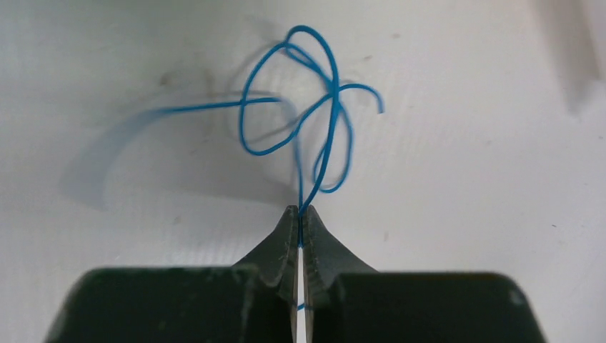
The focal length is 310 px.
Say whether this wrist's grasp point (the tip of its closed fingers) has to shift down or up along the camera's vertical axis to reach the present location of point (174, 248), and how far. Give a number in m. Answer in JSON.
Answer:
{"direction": "down", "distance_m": 0.019}

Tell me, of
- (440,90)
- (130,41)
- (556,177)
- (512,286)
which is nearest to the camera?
(512,286)

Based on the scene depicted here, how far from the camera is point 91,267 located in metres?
0.137

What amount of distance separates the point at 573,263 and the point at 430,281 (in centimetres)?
33.7

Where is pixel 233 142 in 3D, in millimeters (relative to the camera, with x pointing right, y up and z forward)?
(-30, 12, 137)

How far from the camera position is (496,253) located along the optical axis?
22.8 cm

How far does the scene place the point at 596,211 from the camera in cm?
24.7

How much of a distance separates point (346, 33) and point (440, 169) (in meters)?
0.098

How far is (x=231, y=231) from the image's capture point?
15.2cm

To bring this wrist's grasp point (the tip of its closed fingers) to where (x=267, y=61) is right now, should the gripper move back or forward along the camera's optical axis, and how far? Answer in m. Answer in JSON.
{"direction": "back", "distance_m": 0.021}

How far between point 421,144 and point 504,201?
0.091 meters

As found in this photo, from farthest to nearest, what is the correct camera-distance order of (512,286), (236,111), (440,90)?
(440,90)
(236,111)
(512,286)

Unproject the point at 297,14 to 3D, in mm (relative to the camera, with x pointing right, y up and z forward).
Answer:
(-1, 64, 126)

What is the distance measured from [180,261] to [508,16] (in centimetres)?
20.7

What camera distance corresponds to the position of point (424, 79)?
0.155m

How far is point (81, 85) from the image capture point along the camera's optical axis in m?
0.111

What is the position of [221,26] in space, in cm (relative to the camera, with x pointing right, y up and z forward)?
(-3.0, 5.6, 11.9)

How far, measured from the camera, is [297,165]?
151 mm

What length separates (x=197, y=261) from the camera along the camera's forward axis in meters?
0.152

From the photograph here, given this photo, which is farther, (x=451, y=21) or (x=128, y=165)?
(x=451, y=21)

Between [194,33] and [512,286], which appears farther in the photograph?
[194,33]

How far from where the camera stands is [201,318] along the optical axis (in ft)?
0.096

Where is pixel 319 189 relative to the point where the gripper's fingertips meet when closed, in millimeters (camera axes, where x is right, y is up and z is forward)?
(12, 8, 10)

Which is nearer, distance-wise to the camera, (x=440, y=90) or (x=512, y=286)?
(x=512, y=286)

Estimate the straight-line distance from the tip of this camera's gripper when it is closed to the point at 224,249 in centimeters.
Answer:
4.3

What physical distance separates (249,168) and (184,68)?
50 millimetres

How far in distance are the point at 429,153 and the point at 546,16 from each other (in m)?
0.095
